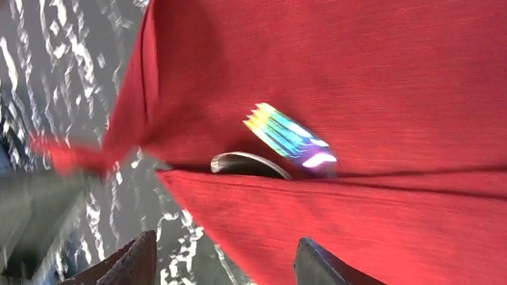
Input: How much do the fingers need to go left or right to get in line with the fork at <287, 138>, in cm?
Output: 4.1 cm right
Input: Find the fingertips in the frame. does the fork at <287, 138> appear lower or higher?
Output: higher
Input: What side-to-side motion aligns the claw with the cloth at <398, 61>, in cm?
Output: 9.1 cm right
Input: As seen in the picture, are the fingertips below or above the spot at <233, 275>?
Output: above
